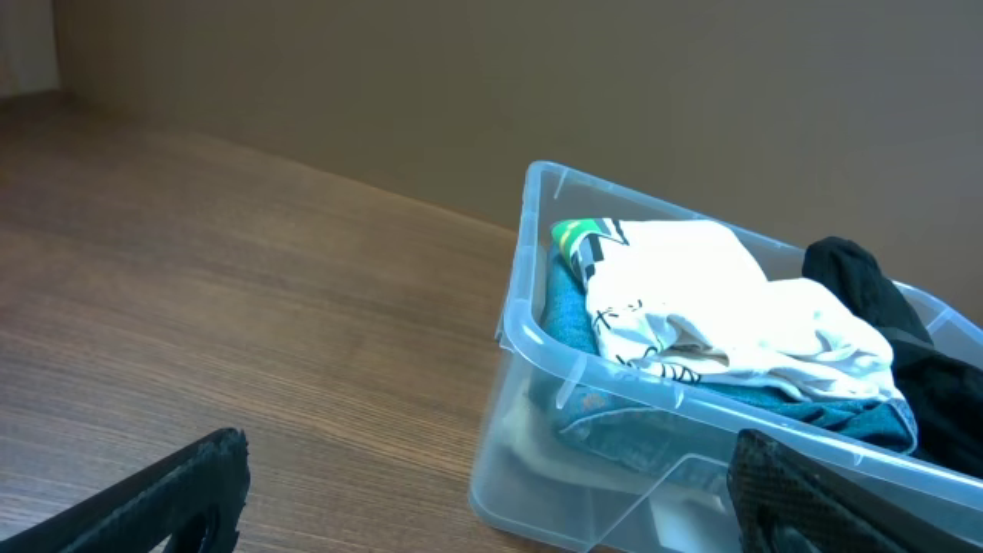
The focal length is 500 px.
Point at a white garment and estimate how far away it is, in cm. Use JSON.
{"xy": [695, 320], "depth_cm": 24.0}
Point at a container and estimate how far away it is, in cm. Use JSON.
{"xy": [550, 493], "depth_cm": 25.3}
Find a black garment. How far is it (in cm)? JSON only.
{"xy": [937, 381], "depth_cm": 30.7}
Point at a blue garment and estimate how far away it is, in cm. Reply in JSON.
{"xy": [602, 423], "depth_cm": 21.7}
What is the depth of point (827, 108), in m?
0.528
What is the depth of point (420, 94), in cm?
55.9
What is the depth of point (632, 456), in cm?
22.7
